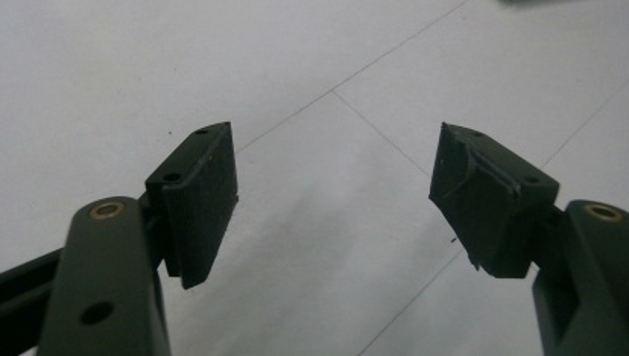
* **depth reading for point (556, 333):** 62 millimetres
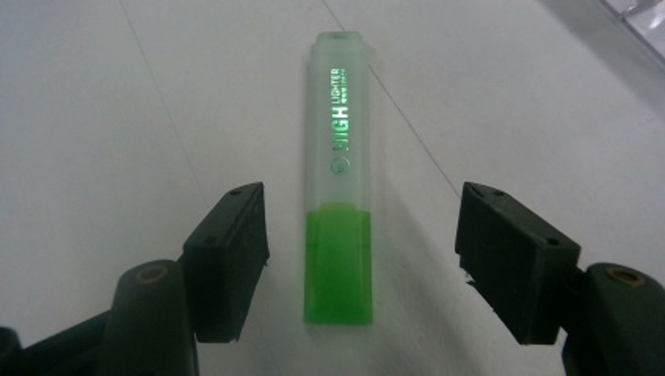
* **depth reading for point (474, 130):** 145 millimetres
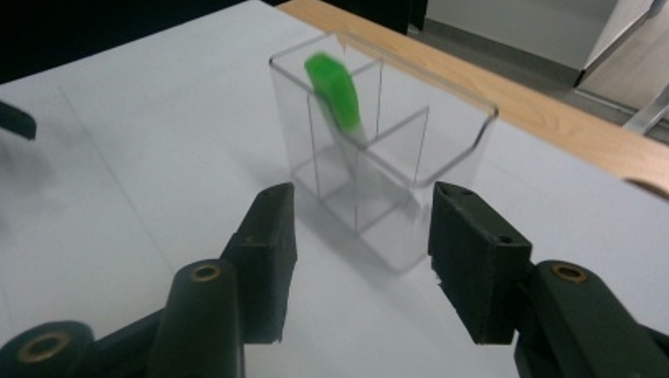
* **depth reading for point (207, 40):** 460 millimetres
